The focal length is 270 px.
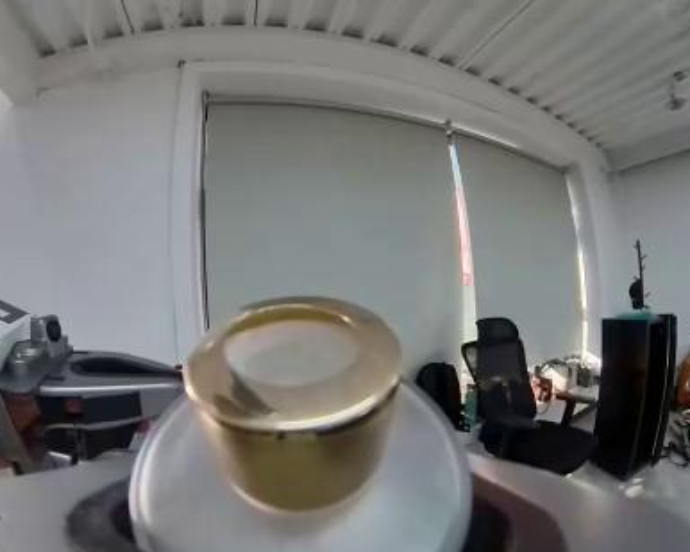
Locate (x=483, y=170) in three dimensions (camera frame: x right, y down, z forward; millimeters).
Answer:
(1183, -909, 2195)

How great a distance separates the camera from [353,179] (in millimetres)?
1758

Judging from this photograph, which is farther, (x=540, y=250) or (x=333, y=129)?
(x=540, y=250)

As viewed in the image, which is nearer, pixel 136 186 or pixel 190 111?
pixel 136 186

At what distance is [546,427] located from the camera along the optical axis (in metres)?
1.216

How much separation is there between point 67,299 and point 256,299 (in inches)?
39.96

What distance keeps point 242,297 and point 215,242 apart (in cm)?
35.0

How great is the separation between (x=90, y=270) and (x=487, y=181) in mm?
2821

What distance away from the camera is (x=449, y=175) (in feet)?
6.770

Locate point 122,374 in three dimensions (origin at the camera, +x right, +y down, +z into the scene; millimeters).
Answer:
(-164, 70, 151)

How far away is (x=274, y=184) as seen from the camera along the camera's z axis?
1.571 metres

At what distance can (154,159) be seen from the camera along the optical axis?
3.812ft

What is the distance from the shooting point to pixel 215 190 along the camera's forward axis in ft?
4.738

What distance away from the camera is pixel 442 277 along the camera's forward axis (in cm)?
192.0

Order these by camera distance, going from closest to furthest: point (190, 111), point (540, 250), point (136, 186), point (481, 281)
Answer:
point (136, 186) → point (190, 111) → point (481, 281) → point (540, 250)

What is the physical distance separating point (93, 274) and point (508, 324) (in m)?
2.446

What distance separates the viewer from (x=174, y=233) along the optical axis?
3.794 feet
